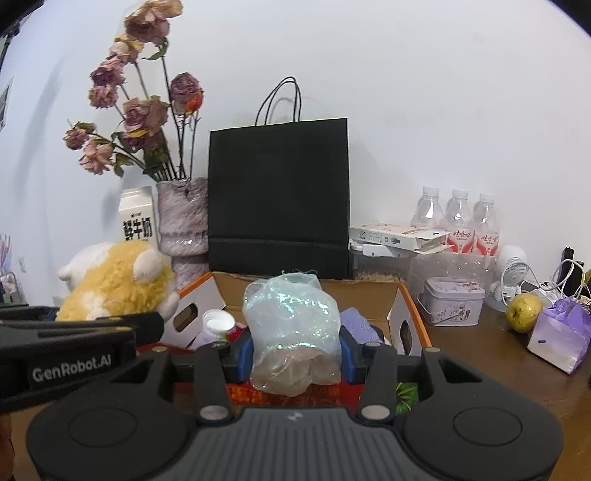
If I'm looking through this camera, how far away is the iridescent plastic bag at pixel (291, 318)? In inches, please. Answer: 5in, roughly.
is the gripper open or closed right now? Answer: closed, holding something
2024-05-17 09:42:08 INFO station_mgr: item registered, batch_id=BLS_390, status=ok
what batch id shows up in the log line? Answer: it's BLS_390
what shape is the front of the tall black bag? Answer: it's roughly rectangular, with looped handles on top.
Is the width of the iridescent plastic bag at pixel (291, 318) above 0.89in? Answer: Yep.
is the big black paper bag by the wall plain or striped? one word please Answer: plain
